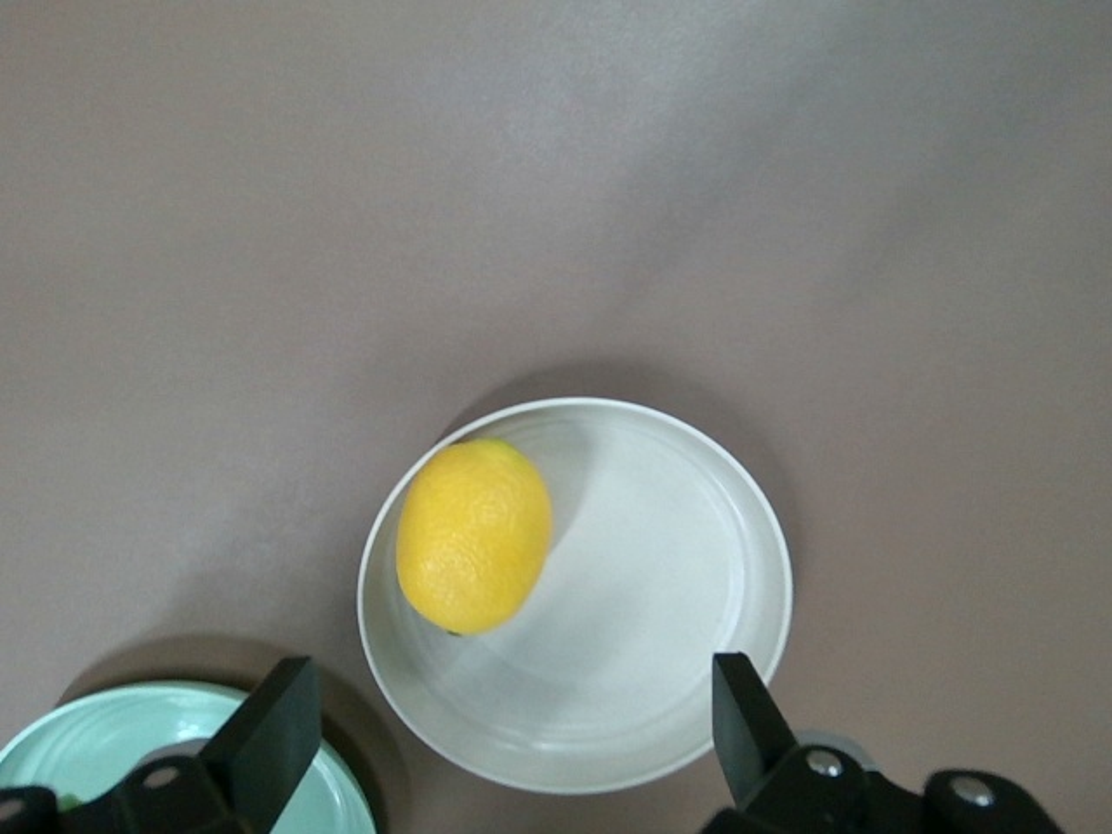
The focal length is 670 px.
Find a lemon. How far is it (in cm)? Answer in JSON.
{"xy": [473, 534], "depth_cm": 26.6}
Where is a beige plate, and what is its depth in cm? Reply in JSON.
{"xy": [678, 680], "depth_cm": 34.0}
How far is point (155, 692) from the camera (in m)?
0.32
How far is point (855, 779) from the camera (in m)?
0.10
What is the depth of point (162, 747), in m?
0.34
